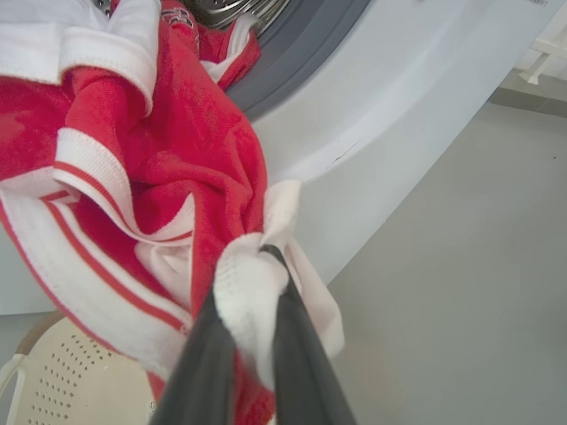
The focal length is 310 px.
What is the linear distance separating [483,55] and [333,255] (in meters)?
0.275

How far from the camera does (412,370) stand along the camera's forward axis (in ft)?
1.629

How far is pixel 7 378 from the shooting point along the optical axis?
249 mm

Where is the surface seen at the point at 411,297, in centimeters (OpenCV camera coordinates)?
(23.6, 15.8, 58.5)

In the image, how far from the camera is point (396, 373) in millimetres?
487

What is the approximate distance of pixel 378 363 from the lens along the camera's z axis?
1.607 feet

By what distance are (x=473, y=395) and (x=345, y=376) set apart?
215 mm

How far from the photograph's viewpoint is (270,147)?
0.890ft

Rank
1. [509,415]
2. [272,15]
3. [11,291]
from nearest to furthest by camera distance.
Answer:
1. [272,15]
2. [11,291]
3. [509,415]

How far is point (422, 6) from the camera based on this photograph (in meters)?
0.208

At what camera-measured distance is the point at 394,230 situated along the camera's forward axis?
685 mm

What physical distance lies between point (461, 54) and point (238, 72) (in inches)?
6.23

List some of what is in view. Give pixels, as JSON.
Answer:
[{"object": "clothes", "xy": [160, 169]}]

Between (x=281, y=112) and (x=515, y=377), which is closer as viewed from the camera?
(x=281, y=112)

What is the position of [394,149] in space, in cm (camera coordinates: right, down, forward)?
(10.1, -5.6, 29.1)

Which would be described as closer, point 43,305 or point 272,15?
point 272,15

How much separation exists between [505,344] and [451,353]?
0.124 metres

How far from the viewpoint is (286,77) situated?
228 millimetres
